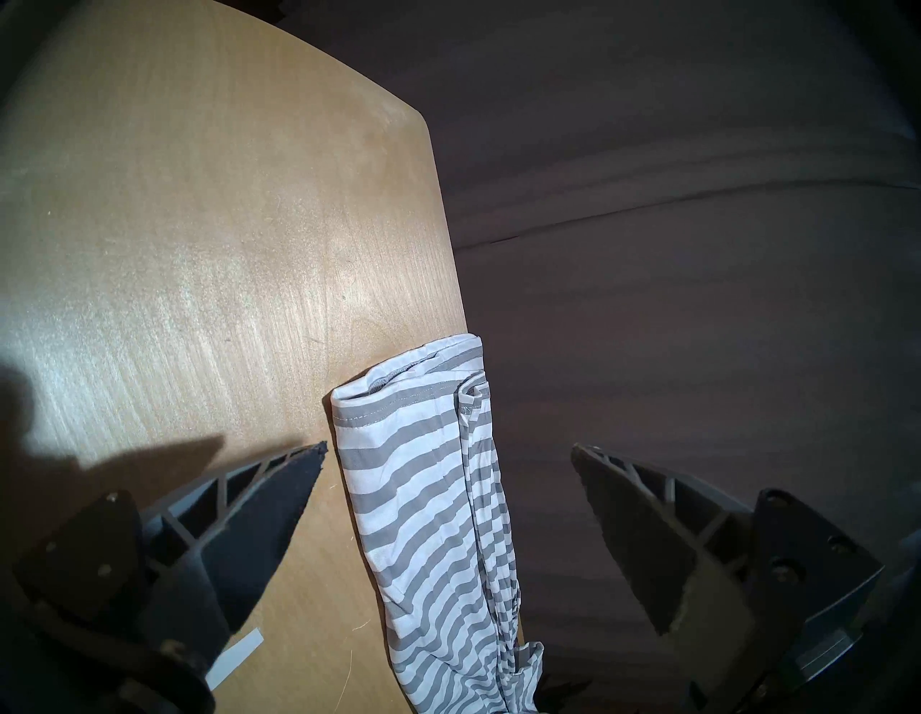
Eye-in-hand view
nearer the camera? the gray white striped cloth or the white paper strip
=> white paper strip
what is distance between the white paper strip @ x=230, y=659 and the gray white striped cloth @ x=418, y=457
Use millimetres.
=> 194
